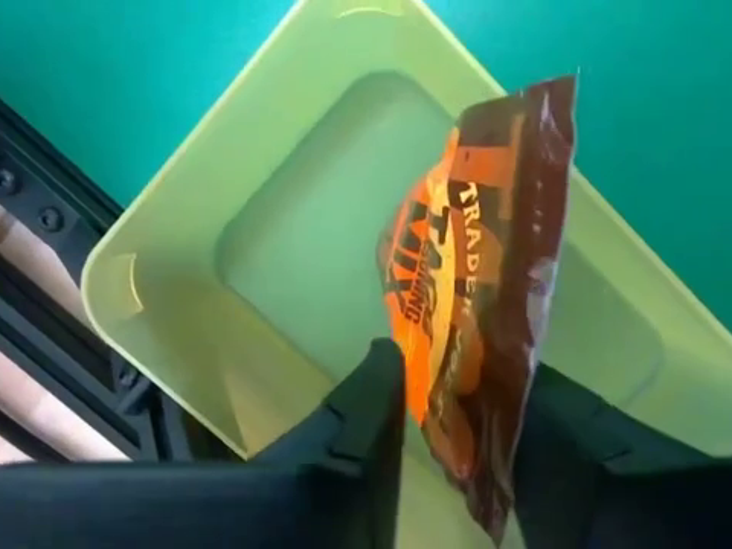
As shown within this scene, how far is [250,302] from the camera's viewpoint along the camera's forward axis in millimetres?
204

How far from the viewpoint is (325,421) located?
6.8 centimetres

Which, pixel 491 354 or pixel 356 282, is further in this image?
pixel 356 282

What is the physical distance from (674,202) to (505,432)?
0.450 ft

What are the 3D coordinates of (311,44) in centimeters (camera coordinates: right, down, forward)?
(-1.4, -6.0, 13.1)

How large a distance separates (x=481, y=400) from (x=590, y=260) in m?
0.13

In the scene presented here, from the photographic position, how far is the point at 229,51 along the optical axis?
178mm

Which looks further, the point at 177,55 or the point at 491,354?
the point at 177,55

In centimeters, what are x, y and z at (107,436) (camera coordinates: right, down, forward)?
(-10.4, 6.6, 20.5)

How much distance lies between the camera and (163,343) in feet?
0.49

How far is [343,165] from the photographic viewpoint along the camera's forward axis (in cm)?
18.6

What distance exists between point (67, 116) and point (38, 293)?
74 millimetres

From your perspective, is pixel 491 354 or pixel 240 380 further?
pixel 240 380

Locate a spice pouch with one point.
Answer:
(478,290)

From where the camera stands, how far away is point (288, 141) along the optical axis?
0.18m

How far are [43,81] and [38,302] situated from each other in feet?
0.29

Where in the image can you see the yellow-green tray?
[151, 290]

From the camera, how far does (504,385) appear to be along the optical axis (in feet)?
0.24

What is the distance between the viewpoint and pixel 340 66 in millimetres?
162
